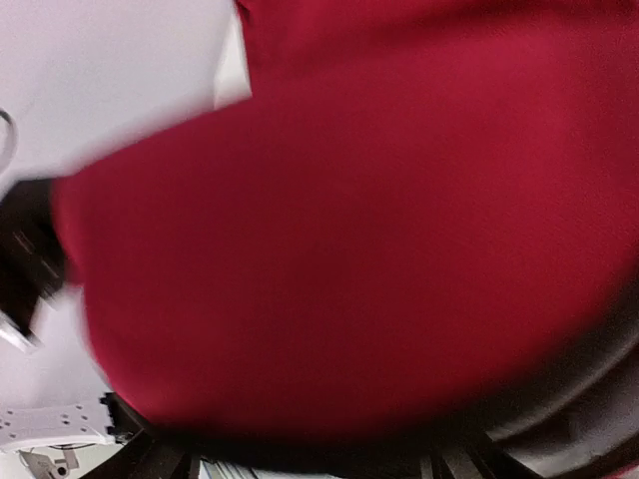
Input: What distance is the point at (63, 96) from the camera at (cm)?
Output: 36.1
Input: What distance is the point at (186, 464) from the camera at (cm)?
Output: 7.3
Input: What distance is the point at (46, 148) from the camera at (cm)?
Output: 37.6
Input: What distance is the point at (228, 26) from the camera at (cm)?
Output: 44.9
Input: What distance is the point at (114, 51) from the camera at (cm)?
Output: 37.5
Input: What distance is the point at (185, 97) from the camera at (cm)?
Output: 46.5
